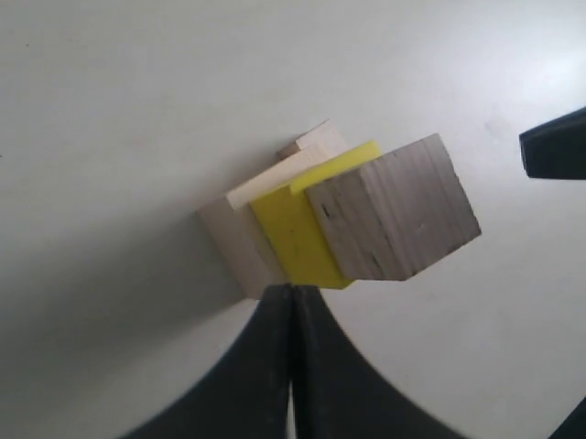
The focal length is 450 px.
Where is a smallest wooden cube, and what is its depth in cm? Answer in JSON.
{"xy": [396, 214], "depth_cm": 18.4}
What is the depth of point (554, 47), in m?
0.542
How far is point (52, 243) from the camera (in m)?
0.297
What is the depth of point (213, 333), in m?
0.332
